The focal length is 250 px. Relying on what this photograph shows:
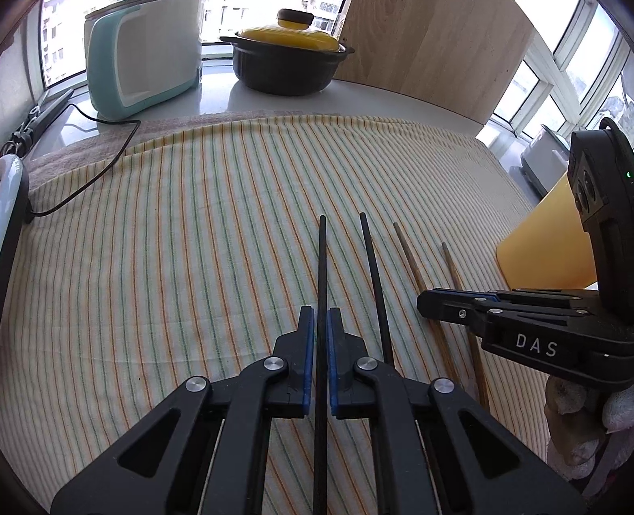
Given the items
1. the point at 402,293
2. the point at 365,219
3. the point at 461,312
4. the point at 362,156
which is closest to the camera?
the point at 461,312

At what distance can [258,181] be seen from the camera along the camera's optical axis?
0.186 metres

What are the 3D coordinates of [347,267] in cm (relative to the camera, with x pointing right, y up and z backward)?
(2.1, -0.7, -16.8)

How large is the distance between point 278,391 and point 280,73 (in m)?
0.325

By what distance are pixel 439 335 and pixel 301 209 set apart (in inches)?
5.43

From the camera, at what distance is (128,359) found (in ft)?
0.328

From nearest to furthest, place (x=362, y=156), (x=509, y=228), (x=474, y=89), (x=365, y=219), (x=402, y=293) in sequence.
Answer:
1. (x=402, y=293)
2. (x=365, y=219)
3. (x=362, y=156)
4. (x=509, y=228)
5. (x=474, y=89)

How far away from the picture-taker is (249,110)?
0.806 ft

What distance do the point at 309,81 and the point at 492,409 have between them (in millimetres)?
412

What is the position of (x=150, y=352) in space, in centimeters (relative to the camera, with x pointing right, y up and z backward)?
(-9.1, -5.2, -10.7)

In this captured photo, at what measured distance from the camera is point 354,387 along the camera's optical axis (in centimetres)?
7.1

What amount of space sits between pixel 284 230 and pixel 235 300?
0.196 ft

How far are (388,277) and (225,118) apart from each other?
0.223 m

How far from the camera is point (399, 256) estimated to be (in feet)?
0.610

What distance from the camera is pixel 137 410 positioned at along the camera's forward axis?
0.088 metres

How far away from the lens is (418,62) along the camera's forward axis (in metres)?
0.364

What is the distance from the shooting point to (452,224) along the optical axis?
0.226 metres

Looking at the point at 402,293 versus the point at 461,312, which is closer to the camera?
the point at 461,312

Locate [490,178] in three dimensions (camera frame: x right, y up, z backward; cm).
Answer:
(28.8, 12.9, -32.7)

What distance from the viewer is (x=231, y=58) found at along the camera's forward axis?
0.323 m

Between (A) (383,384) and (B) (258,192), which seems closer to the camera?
(A) (383,384)

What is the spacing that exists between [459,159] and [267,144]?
0.952 ft

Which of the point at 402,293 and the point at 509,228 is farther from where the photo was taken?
the point at 509,228
